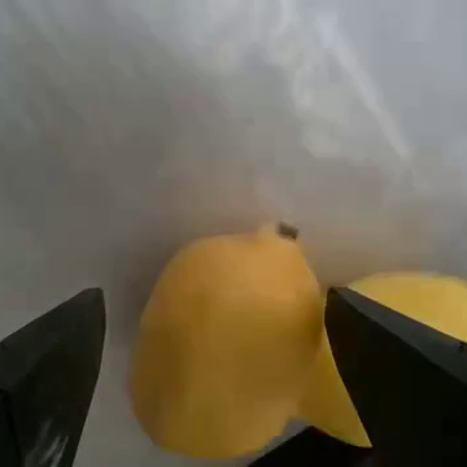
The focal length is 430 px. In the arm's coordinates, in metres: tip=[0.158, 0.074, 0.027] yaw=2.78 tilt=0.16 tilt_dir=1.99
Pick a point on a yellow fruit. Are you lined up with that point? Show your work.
Yellow fruit: at (230, 344)
Spot straight below the gripper: (215, 307)
Offset right in the image ≈ 0.004 m
Offset up in the image ≈ -0.008 m
Image right, in the arm's axes = (cos(yaw), sin(yaw)) = (cos(2.78), sin(2.78)) = (-0.935, 0.354)
Image up, in the arm's axes = (-sin(yaw), cos(yaw)) = (-0.354, -0.935)
Move = offset right × image right + offset up × image up = 0.004 × (-0.935, 0.354) + (-0.008) × (-0.354, -0.935) = (-0.001, 0.009) m
New position = tip + move = (0.158, 0.074) + (-0.001, 0.009) = (0.157, 0.083) m
Length of the move = √((-0.001)² + 0.009²) = 0.009 m
Lined up (within 0.02 m)? 0.009 < 0.02, so yes
